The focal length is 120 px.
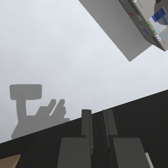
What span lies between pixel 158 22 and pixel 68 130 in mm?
1418

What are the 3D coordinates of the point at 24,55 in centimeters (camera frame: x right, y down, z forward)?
(-11.1, -5.3, 22.9)

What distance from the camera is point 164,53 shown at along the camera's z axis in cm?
21.7

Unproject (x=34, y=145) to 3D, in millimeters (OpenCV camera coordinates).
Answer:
(-639, 797, 1586)

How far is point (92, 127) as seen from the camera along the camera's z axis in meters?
1.358

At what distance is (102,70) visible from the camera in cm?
23.8

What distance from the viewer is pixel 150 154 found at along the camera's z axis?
1.608 metres

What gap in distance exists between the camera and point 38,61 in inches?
9.20

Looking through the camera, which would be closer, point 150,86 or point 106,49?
point 106,49

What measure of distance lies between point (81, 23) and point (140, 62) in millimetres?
126

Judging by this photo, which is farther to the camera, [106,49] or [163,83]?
[163,83]

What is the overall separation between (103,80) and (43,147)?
66.66 inches

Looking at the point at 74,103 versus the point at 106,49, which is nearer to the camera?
the point at 106,49

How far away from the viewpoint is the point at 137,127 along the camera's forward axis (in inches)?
52.39

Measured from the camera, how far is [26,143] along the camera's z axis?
1.562 metres

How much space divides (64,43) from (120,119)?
4.021 feet

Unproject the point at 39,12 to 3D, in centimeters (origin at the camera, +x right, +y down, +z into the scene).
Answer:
(-6.9, -11.1, 19.0)

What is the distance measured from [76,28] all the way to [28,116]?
0.246 metres

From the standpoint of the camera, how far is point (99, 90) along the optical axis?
265 mm

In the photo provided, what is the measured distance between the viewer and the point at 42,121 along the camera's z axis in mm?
324

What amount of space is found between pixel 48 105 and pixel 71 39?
0.166 meters
